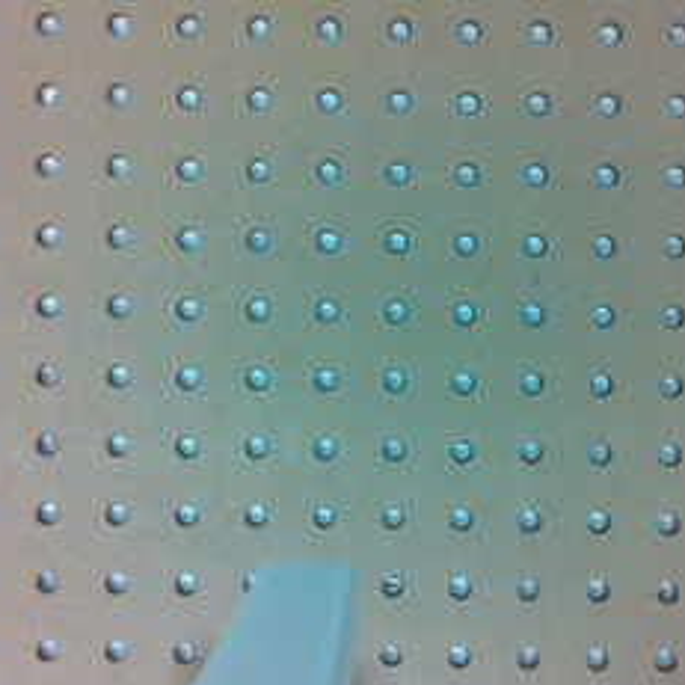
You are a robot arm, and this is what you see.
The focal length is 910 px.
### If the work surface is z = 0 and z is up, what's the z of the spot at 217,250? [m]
0.000

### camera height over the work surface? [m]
0.333

